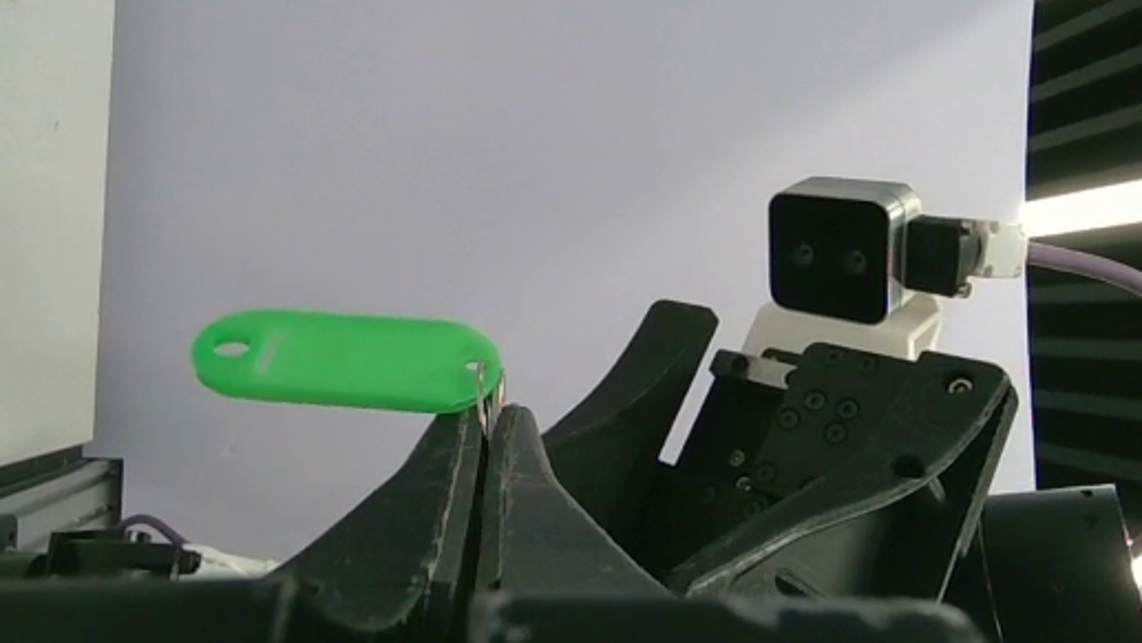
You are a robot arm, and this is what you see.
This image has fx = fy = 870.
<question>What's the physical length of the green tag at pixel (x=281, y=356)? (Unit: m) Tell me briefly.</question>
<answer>Along its longest axis, the green tag at pixel (x=281, y=356) measures 0.047 m.</answer>
